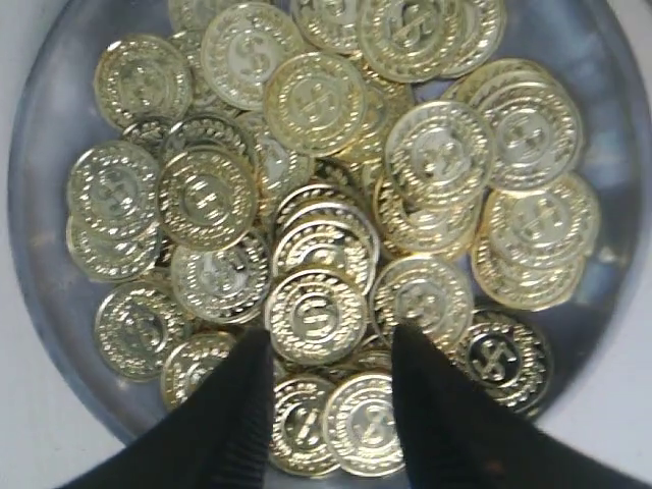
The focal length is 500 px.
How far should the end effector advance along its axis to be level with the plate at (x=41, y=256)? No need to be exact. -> 6 cm more.
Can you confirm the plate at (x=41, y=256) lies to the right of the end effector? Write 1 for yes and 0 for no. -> 0
